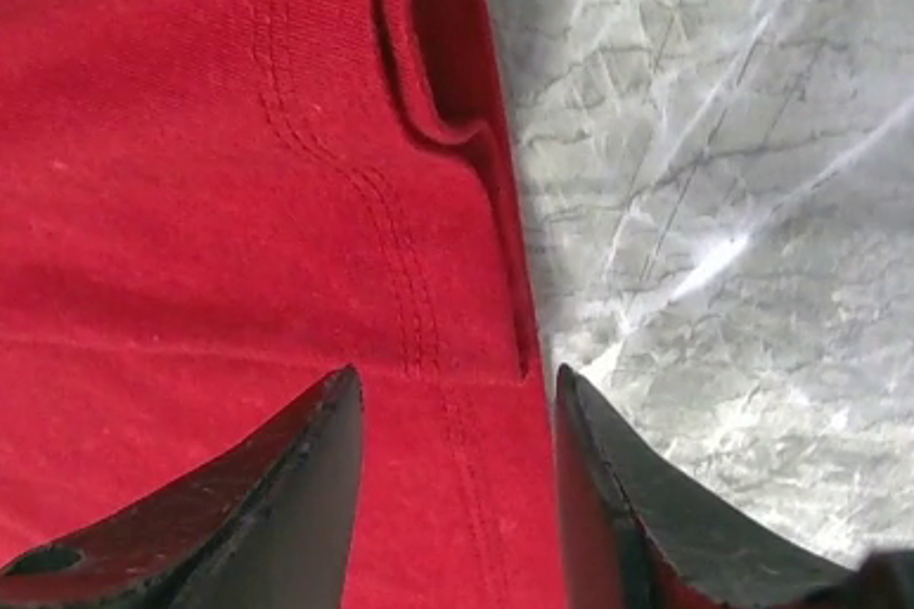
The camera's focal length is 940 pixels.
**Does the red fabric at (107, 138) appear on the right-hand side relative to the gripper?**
Nope.

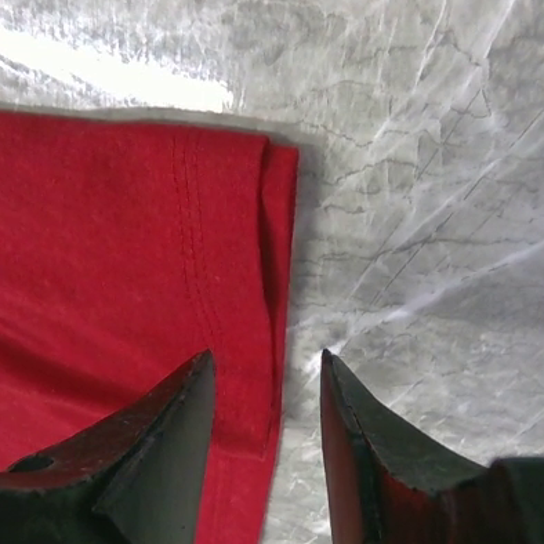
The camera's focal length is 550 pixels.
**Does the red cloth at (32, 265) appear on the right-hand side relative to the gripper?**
Nope.

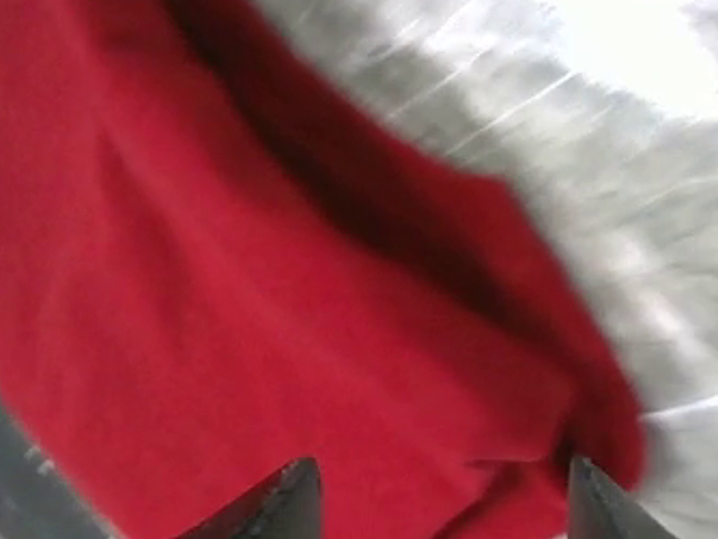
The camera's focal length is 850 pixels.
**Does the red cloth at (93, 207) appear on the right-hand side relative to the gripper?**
Nope.

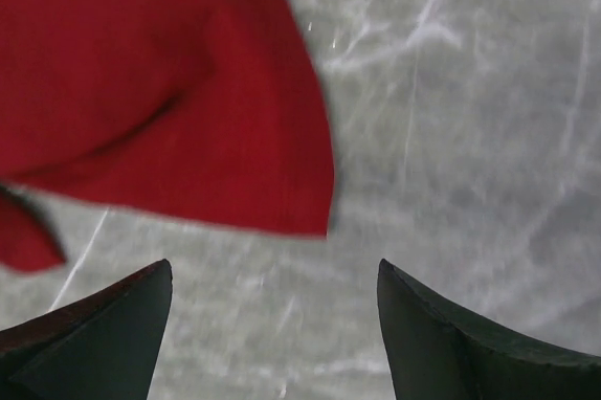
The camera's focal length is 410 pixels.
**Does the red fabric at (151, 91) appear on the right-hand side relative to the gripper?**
Nope.

